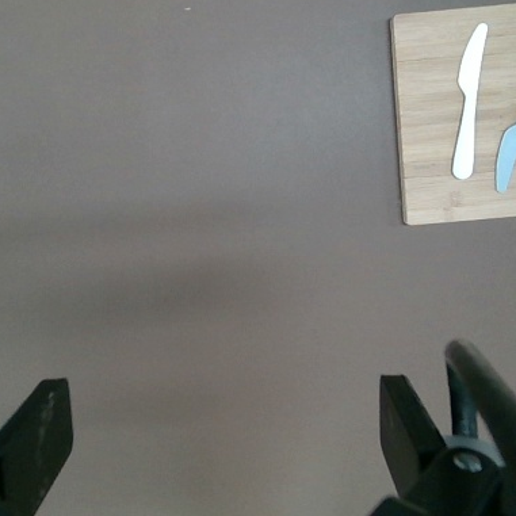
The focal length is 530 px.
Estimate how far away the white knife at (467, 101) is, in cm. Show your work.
True size ≈ 16.8 cm
Opposite edges: (460, 179), (475, 28)
Size in pixels = sqrt((475 - 460)^2 + (179 - 28)^2) = 152 px
Distance from the camera = focal length * true size / size in pixels = 530 * 16.8 / 152 = 58.6 cm
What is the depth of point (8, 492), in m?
0.113
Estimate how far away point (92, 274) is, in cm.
62.5
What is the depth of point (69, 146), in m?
0.612
